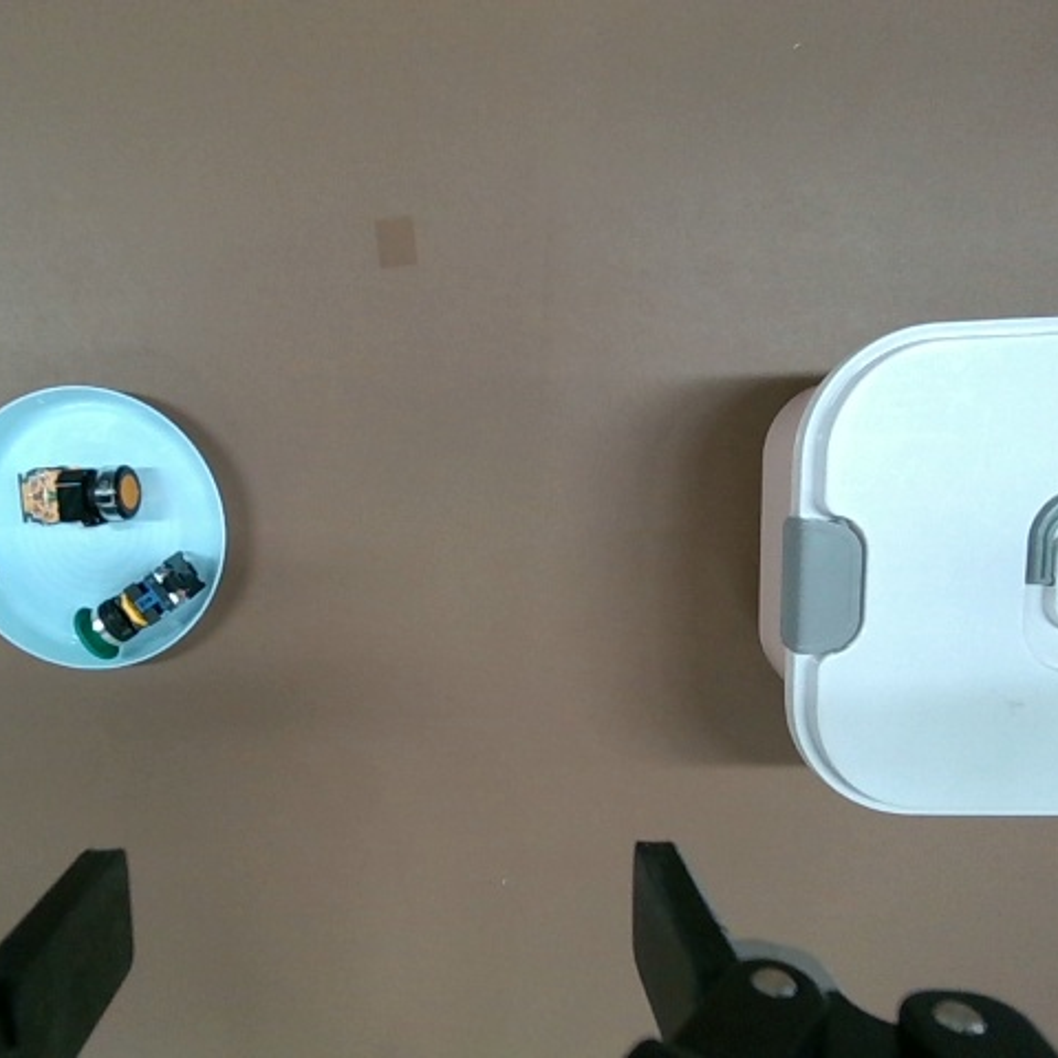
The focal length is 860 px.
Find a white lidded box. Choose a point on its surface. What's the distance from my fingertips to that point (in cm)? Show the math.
Where the fingertips would meet: at (387, 861), depth ≈ 16.4 cm
White lidded box: at (988, 574), depth ≈ 39.6 cm
Ahead = object depth - fingertip depth = 39.6 - 16.4 = 23.2 cm
Right of the fingertips ≈ 26.6 cm
Down from the fingertips ≈ -4.6 cm
Distance = sqrt(ahead^2 + right^2 + down^2) = sqrt(23.2^2 + 26.6^2 + (-4.6)^2) = 35.6 cm
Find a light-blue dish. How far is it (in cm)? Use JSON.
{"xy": [3, 556], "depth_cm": 57.2}
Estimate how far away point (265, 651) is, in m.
0.577
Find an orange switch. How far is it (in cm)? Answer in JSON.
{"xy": [80, 492], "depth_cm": 53.1}
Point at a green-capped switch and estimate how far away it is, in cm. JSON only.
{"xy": [139, 611], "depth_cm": 53.7}
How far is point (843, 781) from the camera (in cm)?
41.3
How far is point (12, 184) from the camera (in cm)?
54.0
